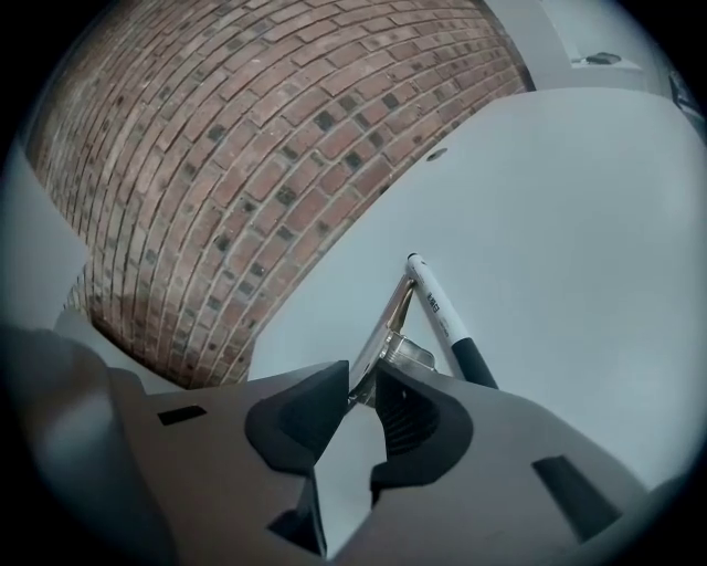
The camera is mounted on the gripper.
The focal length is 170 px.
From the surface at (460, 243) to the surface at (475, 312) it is 78 mm.
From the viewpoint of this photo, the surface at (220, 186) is 279 mm away.
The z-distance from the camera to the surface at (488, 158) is 190 mm.
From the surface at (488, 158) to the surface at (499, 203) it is 133 mm.
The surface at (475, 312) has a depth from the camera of 112 mm.
